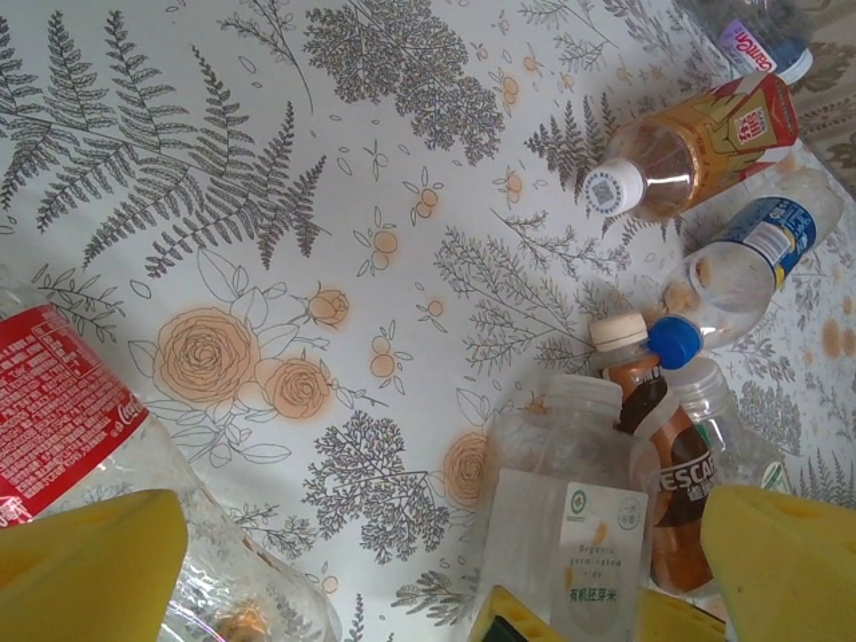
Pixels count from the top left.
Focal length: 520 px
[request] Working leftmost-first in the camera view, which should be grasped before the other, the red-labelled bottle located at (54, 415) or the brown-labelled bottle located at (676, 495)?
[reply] the red-labelled bottle
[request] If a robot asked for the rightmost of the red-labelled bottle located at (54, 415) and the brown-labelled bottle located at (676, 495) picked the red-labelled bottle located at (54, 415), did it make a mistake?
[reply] yes
